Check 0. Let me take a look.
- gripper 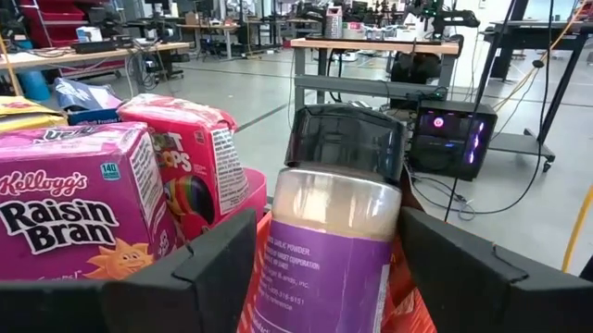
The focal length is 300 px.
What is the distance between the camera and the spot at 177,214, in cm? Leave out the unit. 20.2
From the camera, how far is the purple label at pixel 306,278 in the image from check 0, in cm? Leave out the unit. 9.2
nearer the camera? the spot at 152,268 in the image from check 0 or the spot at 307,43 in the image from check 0 spot at 152,268 in the image from check 0
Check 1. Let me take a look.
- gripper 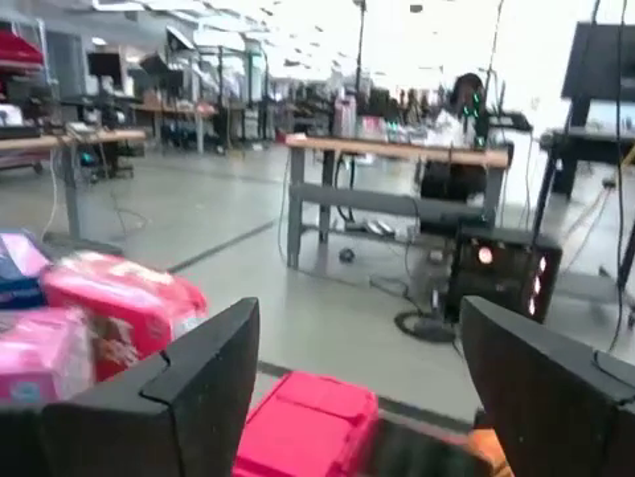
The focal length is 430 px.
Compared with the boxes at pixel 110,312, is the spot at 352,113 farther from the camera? Yes.
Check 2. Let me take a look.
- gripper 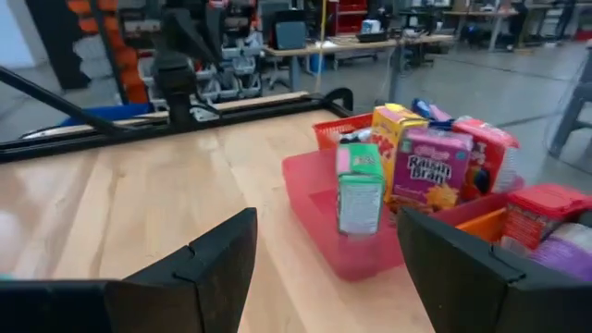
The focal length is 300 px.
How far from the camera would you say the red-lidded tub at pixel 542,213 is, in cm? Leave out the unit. 27.1
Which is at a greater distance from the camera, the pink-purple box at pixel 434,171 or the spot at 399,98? spot at 399,98
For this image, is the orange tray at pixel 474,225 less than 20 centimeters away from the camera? No.
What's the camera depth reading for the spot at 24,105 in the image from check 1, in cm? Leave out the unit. 247.6
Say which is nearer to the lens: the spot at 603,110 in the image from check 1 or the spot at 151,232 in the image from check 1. spot at 603,110 in the image from check 1
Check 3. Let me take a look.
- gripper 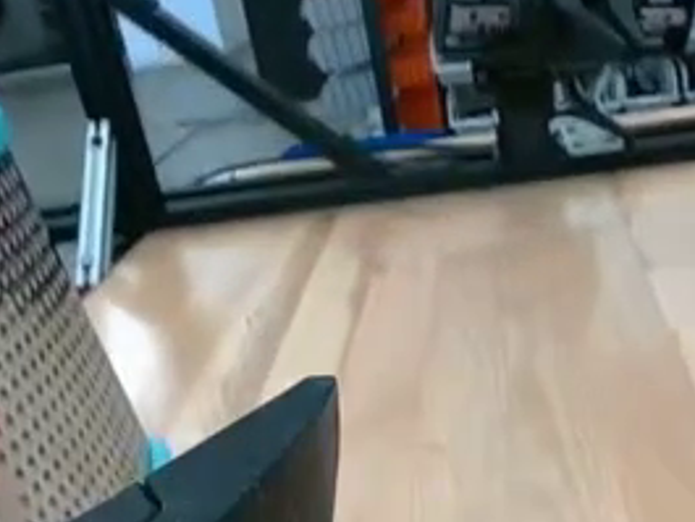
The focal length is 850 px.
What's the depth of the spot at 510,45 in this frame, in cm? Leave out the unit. 54.1
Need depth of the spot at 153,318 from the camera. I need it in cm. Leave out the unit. 62.8
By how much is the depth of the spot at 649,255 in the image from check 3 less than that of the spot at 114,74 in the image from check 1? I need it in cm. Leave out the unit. 413.0
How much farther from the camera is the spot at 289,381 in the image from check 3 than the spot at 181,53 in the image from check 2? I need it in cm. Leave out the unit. 10.2
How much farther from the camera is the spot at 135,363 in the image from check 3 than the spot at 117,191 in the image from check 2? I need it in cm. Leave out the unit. 8.6
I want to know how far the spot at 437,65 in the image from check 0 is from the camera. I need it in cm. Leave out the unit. 220.9
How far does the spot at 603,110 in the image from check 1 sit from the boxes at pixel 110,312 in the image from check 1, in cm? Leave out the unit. 298.8
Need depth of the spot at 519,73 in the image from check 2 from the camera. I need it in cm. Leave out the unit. 434.1
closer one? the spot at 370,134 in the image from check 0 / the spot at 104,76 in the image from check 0 spot at 370,134 in the image from check 0
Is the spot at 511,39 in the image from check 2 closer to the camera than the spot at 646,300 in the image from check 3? No.
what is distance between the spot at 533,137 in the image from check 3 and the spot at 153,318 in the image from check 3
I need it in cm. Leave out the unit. 35.1
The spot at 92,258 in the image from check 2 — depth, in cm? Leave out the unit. 35.5
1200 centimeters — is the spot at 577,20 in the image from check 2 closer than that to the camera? Yes.
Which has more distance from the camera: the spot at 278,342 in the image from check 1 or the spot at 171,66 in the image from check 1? spot at 171,66 in the image from check 1
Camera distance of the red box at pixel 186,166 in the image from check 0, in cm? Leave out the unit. 18.2
